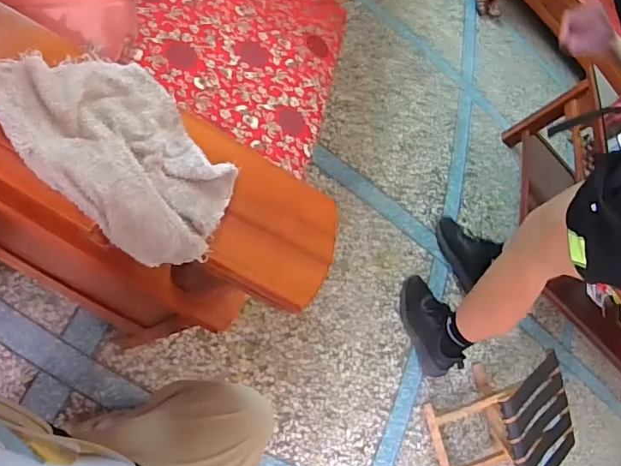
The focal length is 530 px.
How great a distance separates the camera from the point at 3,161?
1.666ft

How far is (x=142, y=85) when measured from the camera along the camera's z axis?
449mm

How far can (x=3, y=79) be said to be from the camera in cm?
37.7

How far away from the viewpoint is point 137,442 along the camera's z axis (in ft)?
1.859

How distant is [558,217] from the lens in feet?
2.999

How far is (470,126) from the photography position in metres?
1.786

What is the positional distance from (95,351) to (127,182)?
0.629 meters

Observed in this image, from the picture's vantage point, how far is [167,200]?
42.4 cm

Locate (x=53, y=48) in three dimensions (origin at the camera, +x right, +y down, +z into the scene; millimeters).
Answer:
(-230, -169, 417)

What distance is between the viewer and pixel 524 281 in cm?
102.1

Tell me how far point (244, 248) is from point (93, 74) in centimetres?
20.6

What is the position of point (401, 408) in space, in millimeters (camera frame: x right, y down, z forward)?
(242, 430, 1248)

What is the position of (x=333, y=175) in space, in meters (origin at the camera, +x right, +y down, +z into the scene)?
(0.061, -0.150, 1.391)

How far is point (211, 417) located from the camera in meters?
0.581

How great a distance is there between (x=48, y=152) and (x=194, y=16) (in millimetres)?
479
